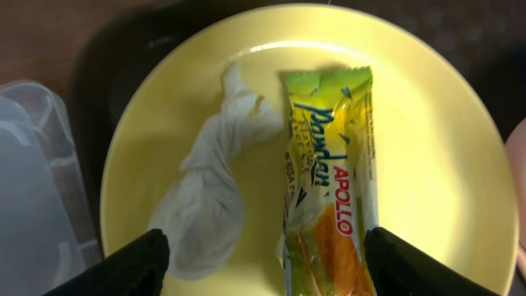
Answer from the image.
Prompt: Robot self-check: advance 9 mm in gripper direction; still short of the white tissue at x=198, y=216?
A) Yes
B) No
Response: A

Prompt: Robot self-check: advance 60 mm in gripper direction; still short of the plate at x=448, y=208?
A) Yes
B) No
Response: B

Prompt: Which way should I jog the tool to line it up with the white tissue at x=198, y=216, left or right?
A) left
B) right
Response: A

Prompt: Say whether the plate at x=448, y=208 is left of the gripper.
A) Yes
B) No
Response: B

